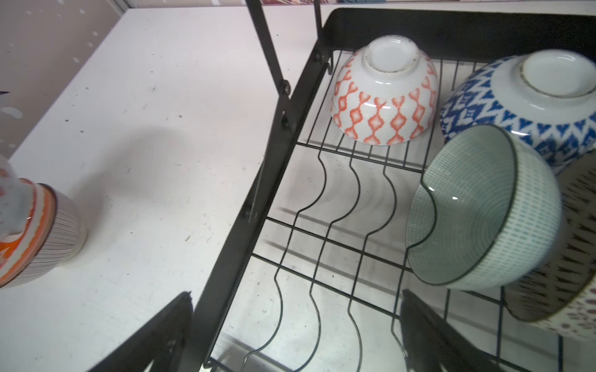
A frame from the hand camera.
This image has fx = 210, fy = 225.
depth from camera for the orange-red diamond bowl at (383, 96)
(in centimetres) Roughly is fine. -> 19
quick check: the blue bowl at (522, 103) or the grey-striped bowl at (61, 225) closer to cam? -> blue bowl
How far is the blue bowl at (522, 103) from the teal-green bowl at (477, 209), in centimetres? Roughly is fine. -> 9
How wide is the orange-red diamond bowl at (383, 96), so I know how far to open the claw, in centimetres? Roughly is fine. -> 10
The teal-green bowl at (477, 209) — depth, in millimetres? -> 162
